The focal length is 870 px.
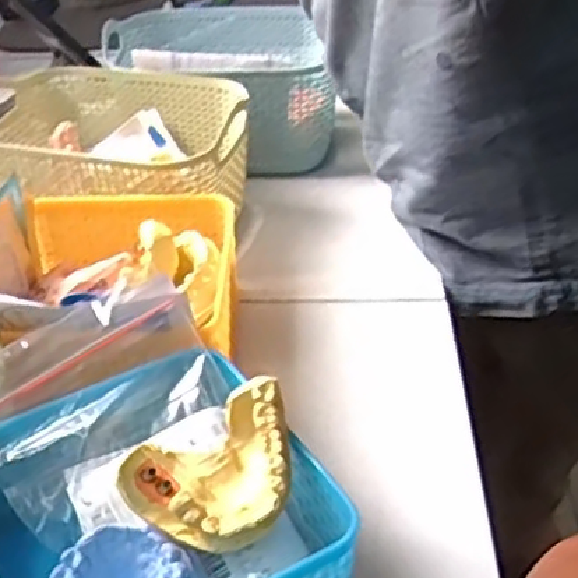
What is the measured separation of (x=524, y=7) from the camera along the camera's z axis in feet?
1.402

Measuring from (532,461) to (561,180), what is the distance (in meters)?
0.356

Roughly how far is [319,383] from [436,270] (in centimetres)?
12.7

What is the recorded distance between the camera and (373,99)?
0.520 m

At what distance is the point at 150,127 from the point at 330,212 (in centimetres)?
13.7

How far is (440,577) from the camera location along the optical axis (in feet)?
1.201

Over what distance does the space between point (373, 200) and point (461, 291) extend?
0.325 feet

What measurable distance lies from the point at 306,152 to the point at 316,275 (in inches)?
4.77

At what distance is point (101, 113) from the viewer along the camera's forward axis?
0.614 metres

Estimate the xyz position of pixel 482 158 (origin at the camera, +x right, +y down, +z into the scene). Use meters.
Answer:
(0.102, -0.068, 0.481)

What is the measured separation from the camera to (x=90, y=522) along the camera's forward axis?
35.0 cm

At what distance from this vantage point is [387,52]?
1.570 feet

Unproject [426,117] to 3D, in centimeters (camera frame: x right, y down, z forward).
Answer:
(7.2, -8.8, 47.7)

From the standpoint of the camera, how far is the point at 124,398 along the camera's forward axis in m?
0.361

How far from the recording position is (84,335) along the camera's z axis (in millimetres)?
368

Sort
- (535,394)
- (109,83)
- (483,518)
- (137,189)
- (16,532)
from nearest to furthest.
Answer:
1. (16,532)
2. (483,518)
3. (137,189)
4. (109,83)
5. (535,394)

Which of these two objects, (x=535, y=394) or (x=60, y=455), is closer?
(x=60, y=455)

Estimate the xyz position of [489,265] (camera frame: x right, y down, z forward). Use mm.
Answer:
(120, -13, 535)

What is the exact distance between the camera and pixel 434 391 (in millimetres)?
460

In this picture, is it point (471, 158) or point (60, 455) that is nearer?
point (60, 455)

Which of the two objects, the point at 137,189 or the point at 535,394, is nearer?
the point at 137,189

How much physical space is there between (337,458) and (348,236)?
0.196m

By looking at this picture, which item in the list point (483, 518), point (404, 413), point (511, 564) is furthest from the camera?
point (511, 564)
